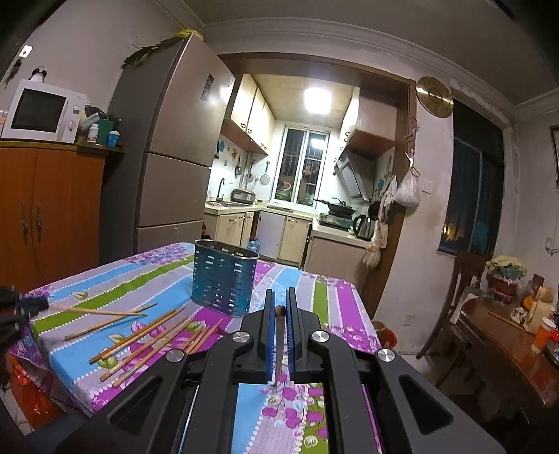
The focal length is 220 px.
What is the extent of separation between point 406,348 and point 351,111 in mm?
2274

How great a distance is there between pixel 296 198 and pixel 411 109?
8.601ft

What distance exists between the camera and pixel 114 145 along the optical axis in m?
0.745

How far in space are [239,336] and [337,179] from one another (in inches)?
140.07

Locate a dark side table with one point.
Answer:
[507, 328]

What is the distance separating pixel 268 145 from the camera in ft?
10.691

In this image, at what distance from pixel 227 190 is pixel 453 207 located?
112.03 inches

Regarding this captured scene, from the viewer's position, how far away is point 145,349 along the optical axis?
26.9 cm

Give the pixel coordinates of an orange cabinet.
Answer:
(49, 210)

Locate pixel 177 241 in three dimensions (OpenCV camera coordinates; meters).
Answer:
(-0.580, 0.017, 1.148)

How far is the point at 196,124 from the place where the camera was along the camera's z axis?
3.360 ft

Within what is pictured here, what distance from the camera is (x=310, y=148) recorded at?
11.372 ft

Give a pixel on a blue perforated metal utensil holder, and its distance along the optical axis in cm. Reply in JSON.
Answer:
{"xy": [224, 278], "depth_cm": 43.7}

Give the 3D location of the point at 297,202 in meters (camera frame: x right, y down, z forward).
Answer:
(0.335, -0.620, 3.659)

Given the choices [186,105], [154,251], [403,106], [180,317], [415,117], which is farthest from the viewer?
[403,106]

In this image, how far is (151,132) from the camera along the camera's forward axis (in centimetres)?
77.0

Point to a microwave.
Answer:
(42, 112)

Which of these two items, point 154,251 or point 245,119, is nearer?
point 154,251

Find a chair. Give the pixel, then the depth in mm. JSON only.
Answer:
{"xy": [455, 296], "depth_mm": 1215}

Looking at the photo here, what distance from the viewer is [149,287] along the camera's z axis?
46.4 cm

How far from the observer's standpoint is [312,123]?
3.250 m

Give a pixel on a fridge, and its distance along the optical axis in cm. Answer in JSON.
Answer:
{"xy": [168, 154], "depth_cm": 90.2}

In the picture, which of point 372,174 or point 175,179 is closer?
point 175,179
